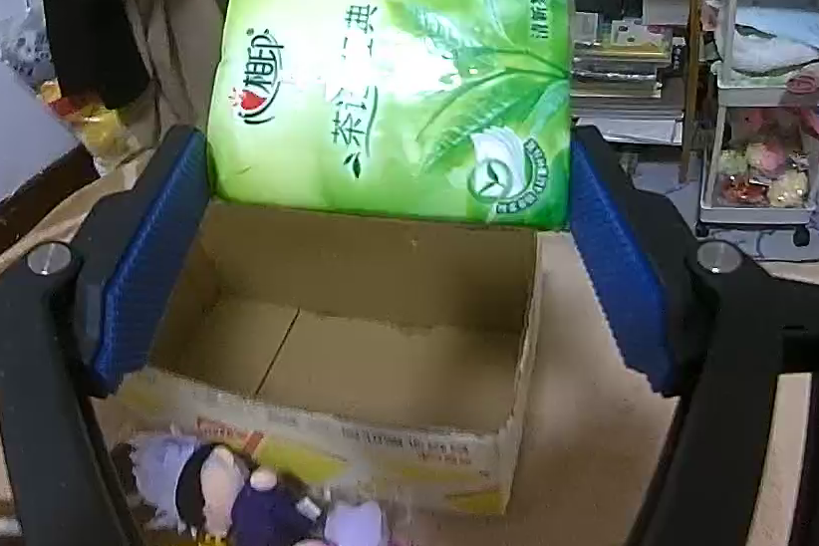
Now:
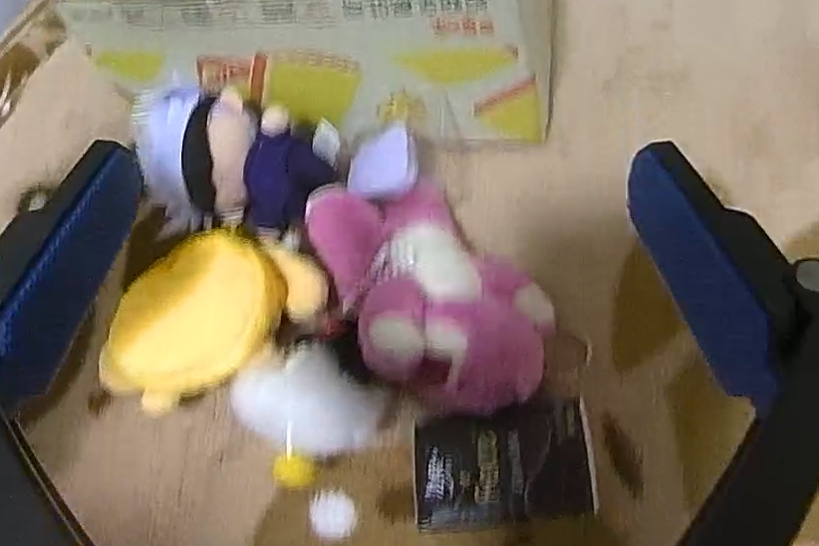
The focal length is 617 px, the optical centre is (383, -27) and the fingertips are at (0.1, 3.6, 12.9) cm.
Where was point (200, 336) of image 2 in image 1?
out of view
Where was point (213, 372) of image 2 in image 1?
out of view
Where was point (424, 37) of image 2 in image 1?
[410, 458]
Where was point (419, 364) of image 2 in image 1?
out of view
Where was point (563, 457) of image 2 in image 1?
out of view
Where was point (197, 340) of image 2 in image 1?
out of view
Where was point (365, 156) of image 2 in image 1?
[342, 518]
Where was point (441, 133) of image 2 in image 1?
[412, 503]
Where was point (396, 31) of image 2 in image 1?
[385, 451]
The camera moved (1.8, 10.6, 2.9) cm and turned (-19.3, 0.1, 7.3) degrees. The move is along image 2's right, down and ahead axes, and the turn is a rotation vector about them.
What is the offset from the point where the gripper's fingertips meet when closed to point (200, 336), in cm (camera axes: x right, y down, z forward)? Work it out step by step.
Same point in image 1: out of view, so can't triangulate
Estimated depth: about 20.9 cm
Right of the camera: about -7.4 cm
Down from the camera: about 14.6 cm
From the fingertips = (right, down, depth) - fingertips = (-7.4, 14.6, 20.9) - (0.1, 3.6, 12.9) = (-7.5, 11.0, 8.0) cm
If I closed now, would that point be between the fingertips? no
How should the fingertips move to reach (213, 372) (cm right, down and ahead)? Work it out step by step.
Same point in image 1: out of view, so can't triangulate
Estimated depth: about 20.1 cm
Right of the camera: about -6.8 cm
Down from the camera: about 15.9 cm
From the fingertips = (right, down, depth) - fingertips = (-6.8, 15.9, 20.1) - (0.1, 3.6, 12.9) = (-6.9, 12.3, 7.2) cm
If I closed now, would that point be between the fingertips? no
